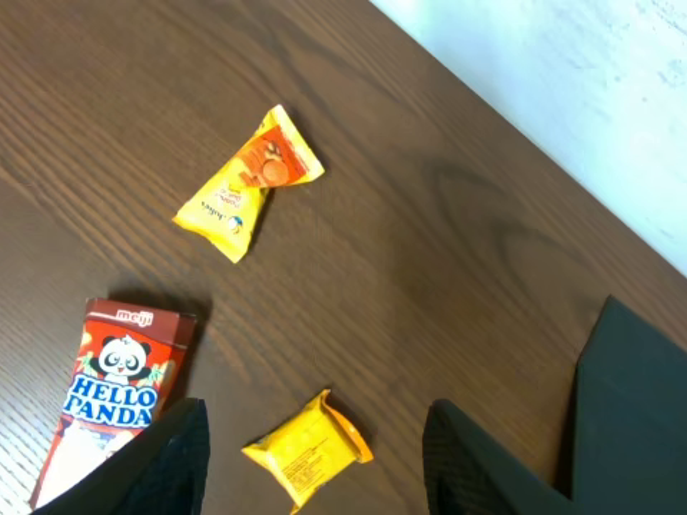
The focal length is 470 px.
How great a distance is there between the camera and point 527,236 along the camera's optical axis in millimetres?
457

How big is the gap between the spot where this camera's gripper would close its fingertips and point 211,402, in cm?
28.8

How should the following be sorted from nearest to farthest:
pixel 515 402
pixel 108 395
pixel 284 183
pixel 108 395, pixel 284 183, pixel 515 402

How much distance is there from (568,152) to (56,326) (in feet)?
1.593

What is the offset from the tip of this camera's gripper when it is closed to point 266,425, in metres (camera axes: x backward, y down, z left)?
(-0.267, 0.099, 0.054)

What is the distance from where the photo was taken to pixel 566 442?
1.398 feet

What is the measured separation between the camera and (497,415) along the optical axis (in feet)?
1.359

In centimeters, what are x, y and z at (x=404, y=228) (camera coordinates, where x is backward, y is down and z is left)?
(-42.5, -2.6, -5.4)

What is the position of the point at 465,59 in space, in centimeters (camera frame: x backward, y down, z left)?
(-45.9, -19.3, -11.8)

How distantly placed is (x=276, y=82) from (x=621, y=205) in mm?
363

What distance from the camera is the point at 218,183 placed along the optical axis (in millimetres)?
360

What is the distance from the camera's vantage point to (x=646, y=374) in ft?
1.511

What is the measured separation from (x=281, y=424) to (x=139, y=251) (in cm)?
17.8

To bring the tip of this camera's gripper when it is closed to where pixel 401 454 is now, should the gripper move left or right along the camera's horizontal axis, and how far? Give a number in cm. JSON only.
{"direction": "right", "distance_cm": 5.4}

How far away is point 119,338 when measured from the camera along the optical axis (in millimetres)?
302

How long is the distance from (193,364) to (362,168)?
0.224 m

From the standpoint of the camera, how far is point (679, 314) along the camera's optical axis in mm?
485

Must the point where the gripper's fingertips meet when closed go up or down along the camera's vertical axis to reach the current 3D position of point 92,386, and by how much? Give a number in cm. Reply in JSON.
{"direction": "down", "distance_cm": 5.1}

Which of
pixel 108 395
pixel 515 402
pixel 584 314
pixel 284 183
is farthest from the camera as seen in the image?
pixel 584 314

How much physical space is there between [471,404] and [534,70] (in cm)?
30.3

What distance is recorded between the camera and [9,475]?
1.017 ft

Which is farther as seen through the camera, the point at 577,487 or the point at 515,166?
the point at 515,166

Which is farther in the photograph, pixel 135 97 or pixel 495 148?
pixel 495 148

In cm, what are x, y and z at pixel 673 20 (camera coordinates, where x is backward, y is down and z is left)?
(-34.4, -16.9, -23.4)

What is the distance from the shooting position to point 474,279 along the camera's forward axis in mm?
433

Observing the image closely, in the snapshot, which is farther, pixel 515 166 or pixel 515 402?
pixel 515 166

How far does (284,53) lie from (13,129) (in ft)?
0.782
